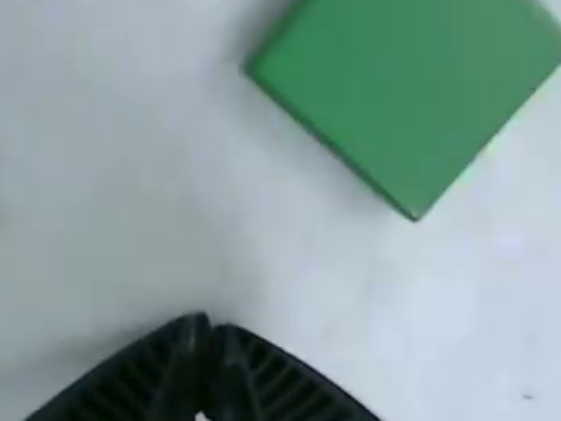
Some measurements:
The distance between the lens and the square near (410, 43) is 4.6 in.
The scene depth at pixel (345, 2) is 4.5 in.
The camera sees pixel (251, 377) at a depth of 4.3 in.
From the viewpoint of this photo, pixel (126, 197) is 4.7 in away.
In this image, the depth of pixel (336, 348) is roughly 5.1 in.
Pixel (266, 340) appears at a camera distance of 4.6 in.
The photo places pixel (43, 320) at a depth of 4.7 in.
